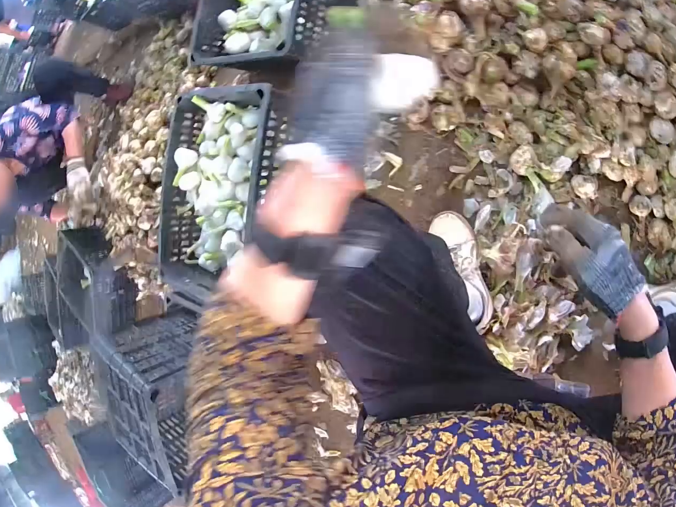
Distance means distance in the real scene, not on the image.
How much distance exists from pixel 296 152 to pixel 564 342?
0.681 meters

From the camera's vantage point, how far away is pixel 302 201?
0.208 metres

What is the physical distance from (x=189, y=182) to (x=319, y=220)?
574mm

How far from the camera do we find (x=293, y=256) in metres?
0.227

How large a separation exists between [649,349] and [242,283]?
0.353 m

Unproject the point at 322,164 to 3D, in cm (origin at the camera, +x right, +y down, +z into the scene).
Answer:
(-1.0, -5.4, 19.7)

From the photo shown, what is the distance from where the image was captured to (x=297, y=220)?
21.4 cm

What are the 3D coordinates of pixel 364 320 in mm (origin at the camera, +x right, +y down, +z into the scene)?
(27, 71, 339)

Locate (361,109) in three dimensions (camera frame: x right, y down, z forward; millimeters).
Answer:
(13, -88, 187)

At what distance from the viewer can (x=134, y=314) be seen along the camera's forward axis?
3.924ft

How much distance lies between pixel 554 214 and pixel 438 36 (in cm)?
45.6

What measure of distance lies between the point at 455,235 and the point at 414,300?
31.5 cm

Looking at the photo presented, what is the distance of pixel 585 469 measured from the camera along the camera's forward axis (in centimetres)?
16.0

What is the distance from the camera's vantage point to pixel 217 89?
22.73 inches

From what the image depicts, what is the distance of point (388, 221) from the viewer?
359 millimetres

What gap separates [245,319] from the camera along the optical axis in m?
0.237

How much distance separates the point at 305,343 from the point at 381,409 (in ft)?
0.542

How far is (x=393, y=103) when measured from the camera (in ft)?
0.664
